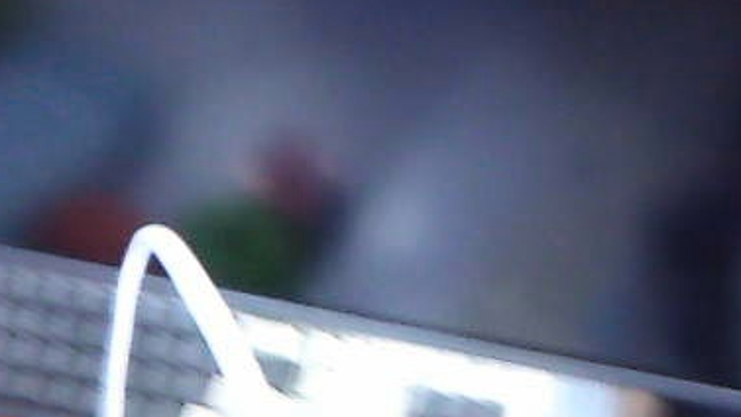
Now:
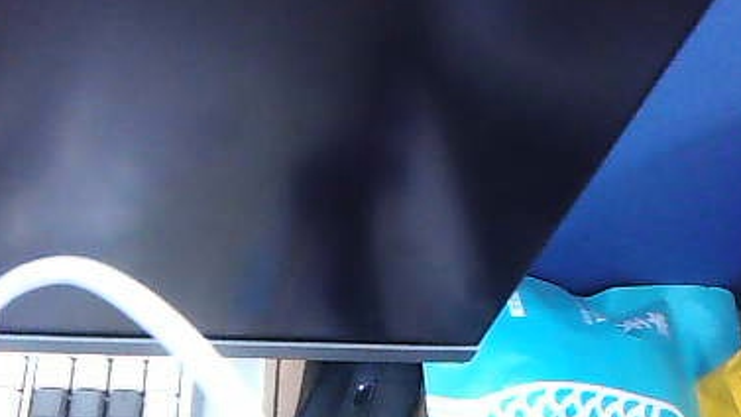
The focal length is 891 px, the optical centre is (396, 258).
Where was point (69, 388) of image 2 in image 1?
[438, 389]
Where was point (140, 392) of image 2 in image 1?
[499, 403]
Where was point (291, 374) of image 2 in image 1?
[636, 412]
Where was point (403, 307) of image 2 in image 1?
out of view
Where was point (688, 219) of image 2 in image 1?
out of view
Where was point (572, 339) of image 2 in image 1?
out of view
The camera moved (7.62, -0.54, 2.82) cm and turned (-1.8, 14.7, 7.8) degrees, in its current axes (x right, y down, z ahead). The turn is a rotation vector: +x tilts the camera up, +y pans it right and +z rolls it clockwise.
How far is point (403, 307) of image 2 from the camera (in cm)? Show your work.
Same point in image 1: out of view, so can't triangulate
Depth ≈ 35.9 cm
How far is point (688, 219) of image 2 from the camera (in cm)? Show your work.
Same point in image 1: out of view, so can't triangulate
Depth ≈ 54.7 cm
